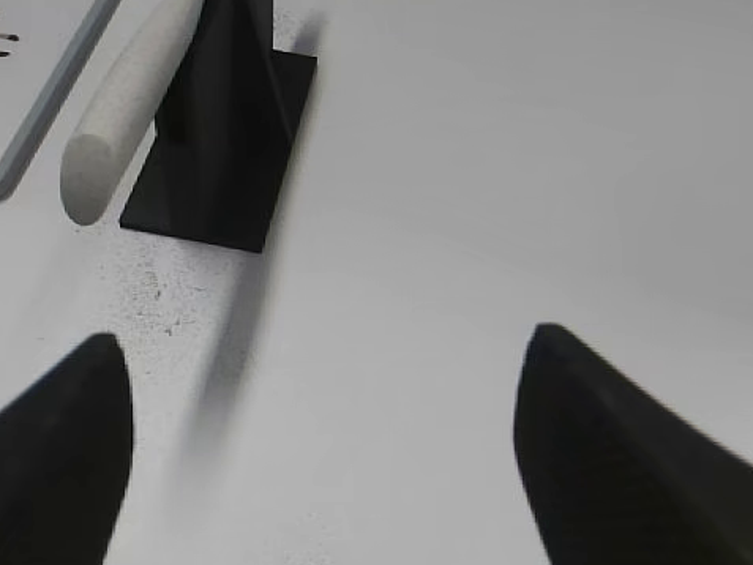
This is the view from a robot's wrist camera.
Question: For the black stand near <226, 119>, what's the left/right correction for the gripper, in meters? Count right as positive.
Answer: -0.048

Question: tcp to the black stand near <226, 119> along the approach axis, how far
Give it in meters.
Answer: 0.292

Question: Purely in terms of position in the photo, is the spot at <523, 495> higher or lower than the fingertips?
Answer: lower

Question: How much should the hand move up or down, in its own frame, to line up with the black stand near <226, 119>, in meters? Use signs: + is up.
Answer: -0.040

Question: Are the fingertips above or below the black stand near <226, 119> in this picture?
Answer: below

